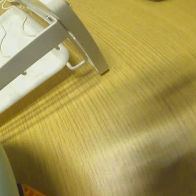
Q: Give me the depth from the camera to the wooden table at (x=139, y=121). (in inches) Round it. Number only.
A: 6
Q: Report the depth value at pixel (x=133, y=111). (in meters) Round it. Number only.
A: 0.16
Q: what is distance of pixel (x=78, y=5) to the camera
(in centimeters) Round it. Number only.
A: 26
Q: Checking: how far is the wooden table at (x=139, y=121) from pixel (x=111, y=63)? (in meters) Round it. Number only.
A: 0.08
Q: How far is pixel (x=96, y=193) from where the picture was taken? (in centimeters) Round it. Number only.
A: 13
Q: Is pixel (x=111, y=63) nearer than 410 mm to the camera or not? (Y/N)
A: Y
